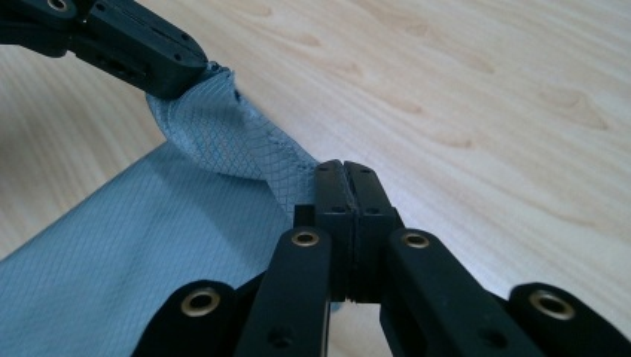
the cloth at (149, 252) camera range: 14.4 cm.
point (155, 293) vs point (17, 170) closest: Point (155, 293).
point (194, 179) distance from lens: 16.6 cm.
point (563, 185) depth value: 15.9 cm.
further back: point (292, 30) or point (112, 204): Point (292, 30).
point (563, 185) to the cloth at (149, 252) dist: 20.0 cm.
